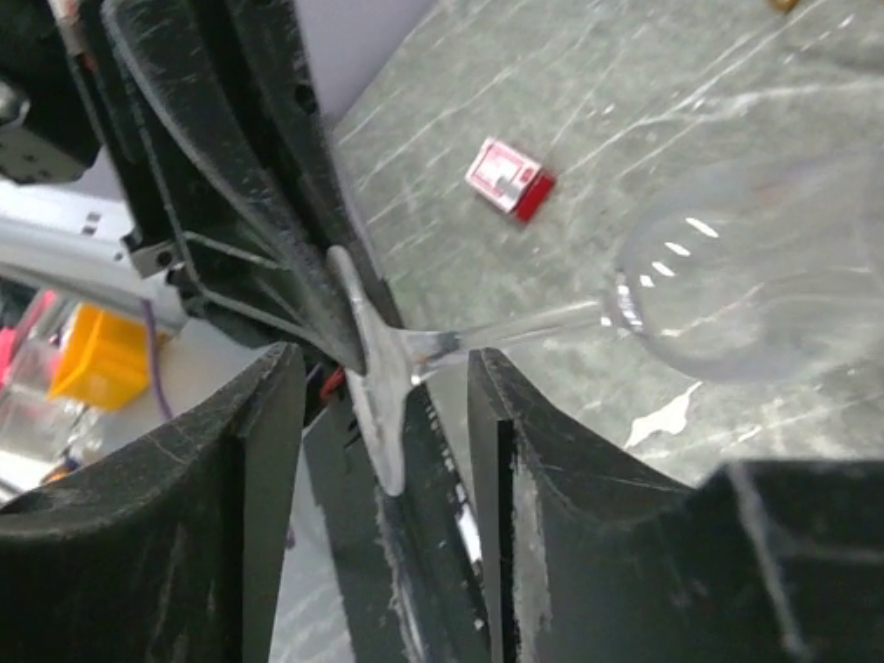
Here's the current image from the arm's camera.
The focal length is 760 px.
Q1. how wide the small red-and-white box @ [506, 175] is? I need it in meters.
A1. It's about 0.037 meters across.

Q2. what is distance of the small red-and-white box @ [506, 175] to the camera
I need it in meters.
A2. It's 0.513 meters away.

